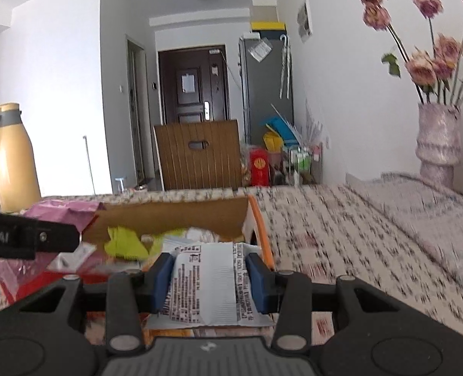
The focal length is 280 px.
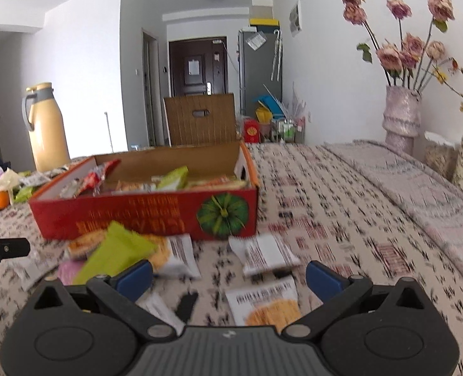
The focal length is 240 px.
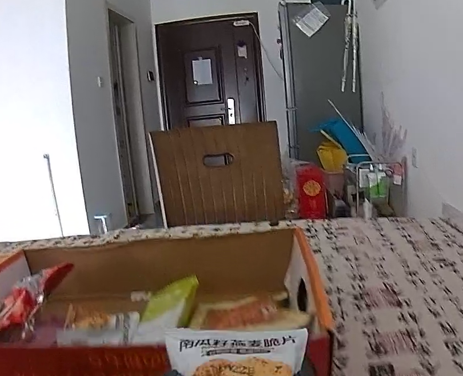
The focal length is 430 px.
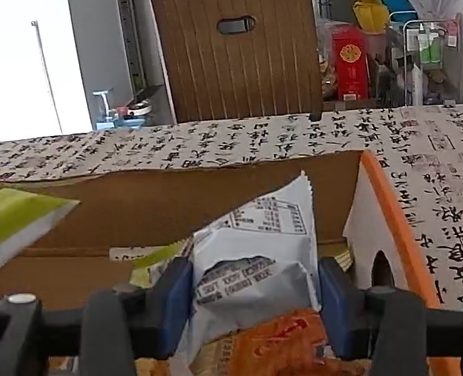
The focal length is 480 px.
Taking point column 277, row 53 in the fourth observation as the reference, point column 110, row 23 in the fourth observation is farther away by 1.98 m.
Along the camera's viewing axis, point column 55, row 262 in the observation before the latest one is 0.46 m out.
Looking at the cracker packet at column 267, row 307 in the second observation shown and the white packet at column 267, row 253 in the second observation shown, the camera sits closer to the cracker packet.
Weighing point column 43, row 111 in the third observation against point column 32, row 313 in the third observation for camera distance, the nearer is point column 32, row 313 in the third observation.
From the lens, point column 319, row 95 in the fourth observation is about 1.13 m away.
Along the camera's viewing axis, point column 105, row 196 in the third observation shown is 3.21 m out.
